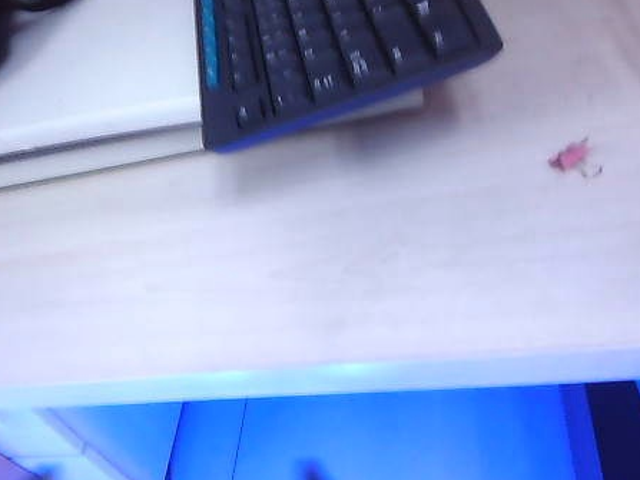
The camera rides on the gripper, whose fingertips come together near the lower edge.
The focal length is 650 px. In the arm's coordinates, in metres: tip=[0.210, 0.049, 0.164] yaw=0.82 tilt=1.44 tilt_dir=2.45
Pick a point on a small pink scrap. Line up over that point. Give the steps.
Small pink scrap: at (570, 158)
Where the gripper would land: below the picture
Gap right in the picture ≈ 0.120 m
Gap up in the picture ≈ 0.222 m
Picture right, in the arm's axes = (cos(yaw), sin(yaw)) = (cos(0.82), sin(0.82)) = (0.682, 0.731)
Picture up, in the arm's axes = (-sin(yaw), cos(yaw)) = (-0.731, 0.682)
Move = gap right × picture right + gap up × picture up = 0.120 × (0.682, 0.731) + 0.222 × (-0.731, 0.682) = (-0.080, 0.239) m
New position = tip + move = (0.210, 0.049) + (-0.080, 0.239) = (0.130, 0.288) m
Distance to move = √((-0.080)² + 0.239²) = 0.252 m
Lined up to begin with (within 0.02 m)? 0.252 ≥ 0.02, so no
